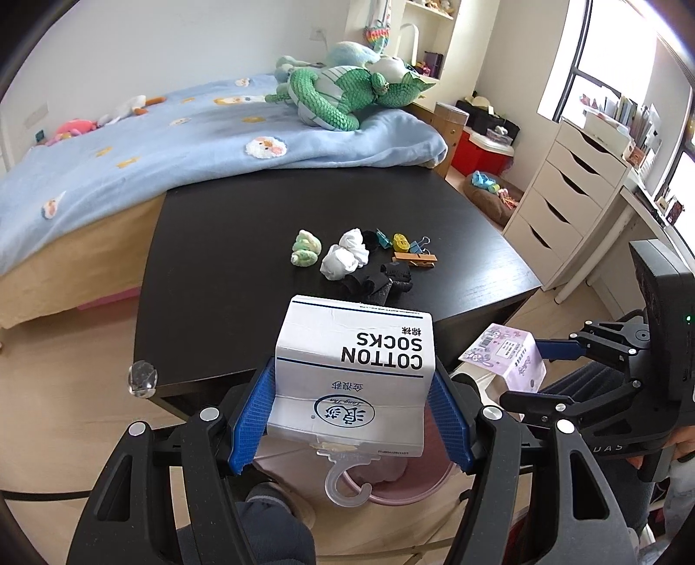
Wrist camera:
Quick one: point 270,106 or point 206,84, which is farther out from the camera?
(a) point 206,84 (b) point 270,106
a
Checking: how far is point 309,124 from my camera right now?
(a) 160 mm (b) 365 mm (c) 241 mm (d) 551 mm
d
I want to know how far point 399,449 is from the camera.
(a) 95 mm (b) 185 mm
a
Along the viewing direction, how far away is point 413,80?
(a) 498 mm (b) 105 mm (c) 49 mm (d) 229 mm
a
